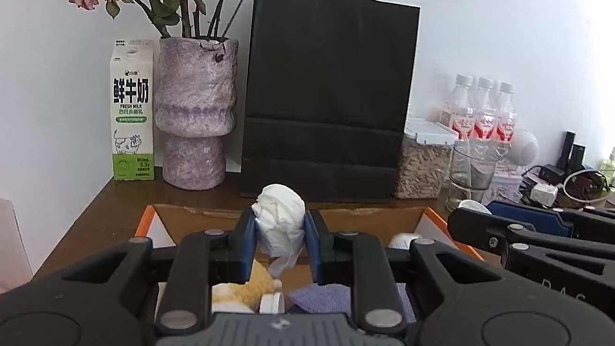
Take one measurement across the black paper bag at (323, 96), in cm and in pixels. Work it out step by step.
True span ≈ 25.1 cm
Endpoints: (246, 89), (407, 105)
Span in the image = √((407 - 246)² + (105 - 89)²) = 162 px
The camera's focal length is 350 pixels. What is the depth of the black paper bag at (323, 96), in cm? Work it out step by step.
Distance from the camera = focal length × true span / span in the image = 350 × 25.1 / 162 = 54.2 cm
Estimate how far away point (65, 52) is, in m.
0.581
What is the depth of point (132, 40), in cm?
52.7
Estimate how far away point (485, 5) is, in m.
0.603
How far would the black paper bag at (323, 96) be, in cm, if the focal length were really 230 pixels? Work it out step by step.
Distance from the camera = focal length × true span / span in the image = 230 × 25.1 / 162 = 35.6 cm
